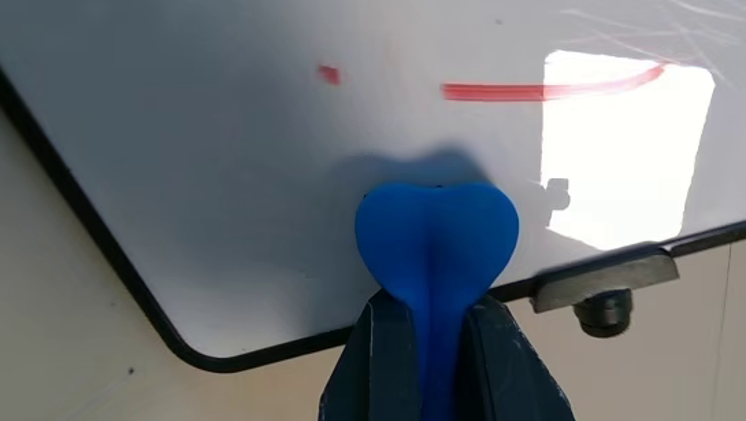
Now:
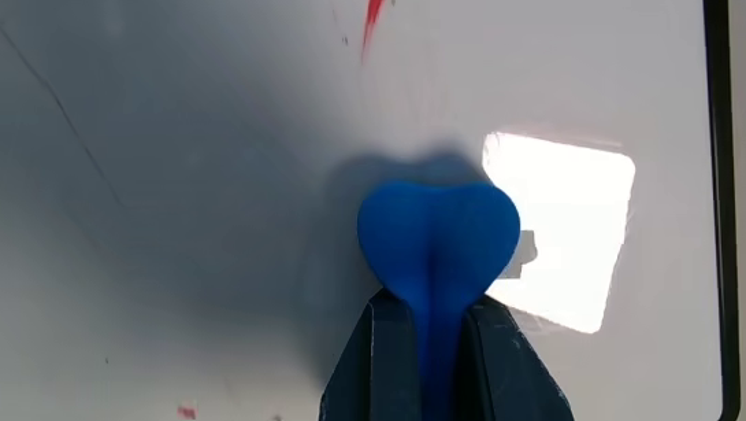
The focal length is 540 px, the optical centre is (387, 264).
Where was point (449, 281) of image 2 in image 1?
moved
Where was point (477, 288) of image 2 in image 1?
on the gripper
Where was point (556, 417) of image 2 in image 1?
on the gripper
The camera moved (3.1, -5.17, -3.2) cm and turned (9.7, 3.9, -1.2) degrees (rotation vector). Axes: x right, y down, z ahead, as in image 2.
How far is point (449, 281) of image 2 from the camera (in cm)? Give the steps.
In image 1: it moved, so can't triangulate
Depth ≈ 11.4 cm
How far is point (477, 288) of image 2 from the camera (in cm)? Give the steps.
In image 1: it moves with the camera, so can't triangulate
Depth ≈ 11.4 cm
